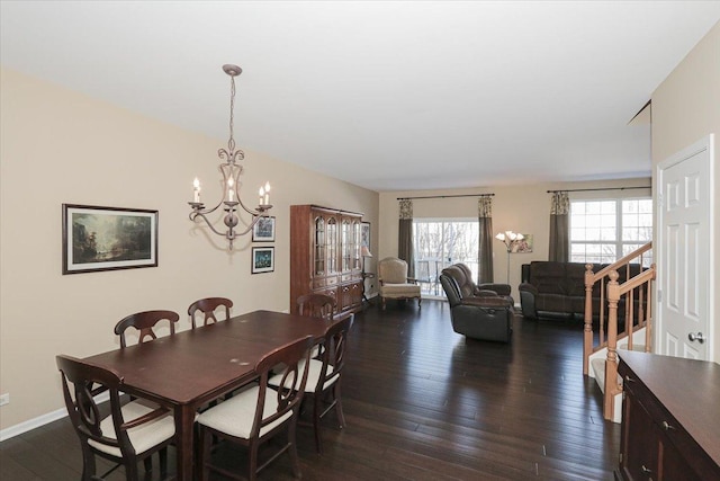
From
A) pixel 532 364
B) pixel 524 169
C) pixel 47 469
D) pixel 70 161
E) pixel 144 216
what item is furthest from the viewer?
pixel 524 169

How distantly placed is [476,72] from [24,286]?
3726 millimetres

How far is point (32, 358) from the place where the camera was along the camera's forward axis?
264 cm

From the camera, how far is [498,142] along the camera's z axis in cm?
420

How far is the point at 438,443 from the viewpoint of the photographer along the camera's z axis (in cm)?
253

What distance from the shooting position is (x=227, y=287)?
4.34 m

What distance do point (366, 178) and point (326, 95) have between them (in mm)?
3915

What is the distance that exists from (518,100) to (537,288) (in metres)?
4.64

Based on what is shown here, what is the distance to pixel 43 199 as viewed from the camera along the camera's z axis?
2.66 meters

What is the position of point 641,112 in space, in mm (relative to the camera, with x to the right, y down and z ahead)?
(2674, -1217, 3223)

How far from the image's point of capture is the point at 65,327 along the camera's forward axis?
2809 mm

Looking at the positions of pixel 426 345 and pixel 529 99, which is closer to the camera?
pixel 529 99

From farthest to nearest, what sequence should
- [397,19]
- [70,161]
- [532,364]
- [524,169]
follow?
[524,169] > [532,364] > [70,161] > [397,19]

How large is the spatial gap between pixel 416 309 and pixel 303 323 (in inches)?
180

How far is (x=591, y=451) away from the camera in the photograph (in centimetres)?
244

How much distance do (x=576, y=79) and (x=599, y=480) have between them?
108 inches

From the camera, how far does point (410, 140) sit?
13.6ft

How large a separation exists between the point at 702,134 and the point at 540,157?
2971 millimetres

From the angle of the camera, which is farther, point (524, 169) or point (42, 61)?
point (524, 169)

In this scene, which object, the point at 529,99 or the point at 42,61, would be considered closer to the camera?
the point at 42,61

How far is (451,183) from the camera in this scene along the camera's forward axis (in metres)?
7.22

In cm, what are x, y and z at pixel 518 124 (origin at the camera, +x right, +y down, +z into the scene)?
(165, -121, 354)

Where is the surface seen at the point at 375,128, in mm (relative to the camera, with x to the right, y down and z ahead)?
(167, -1223, 3729)
